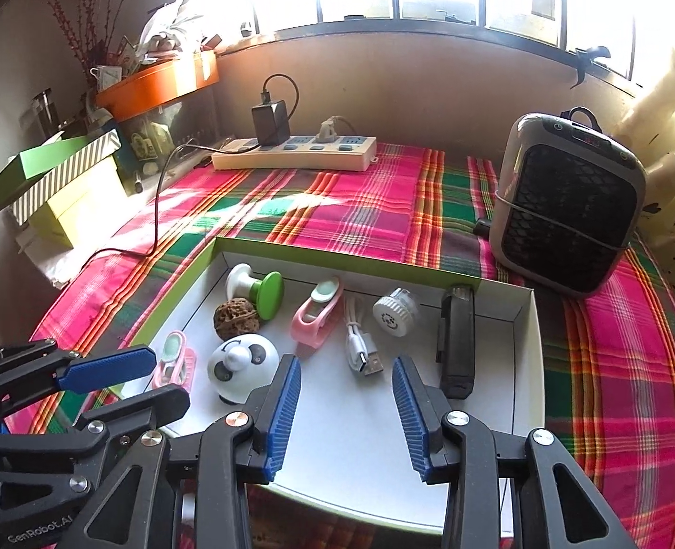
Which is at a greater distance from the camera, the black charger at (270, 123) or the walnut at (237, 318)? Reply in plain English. My answer is the black charger.
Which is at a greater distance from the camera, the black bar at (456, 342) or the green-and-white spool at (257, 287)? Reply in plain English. My answer is the green-and-white spool.
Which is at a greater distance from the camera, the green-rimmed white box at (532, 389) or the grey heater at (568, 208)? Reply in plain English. My answer is the grey heater.
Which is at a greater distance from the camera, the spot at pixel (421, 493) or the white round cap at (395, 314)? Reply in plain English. My answer is the white round cap at (395, 314).
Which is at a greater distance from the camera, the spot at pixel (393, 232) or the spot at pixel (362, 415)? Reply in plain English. My answer is the spot at pixel (393, 232).
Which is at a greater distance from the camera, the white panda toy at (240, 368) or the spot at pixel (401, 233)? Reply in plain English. My answer is the spot at pixel (401, 233).
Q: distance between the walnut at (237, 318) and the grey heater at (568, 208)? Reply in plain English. 0.234 metres or so.
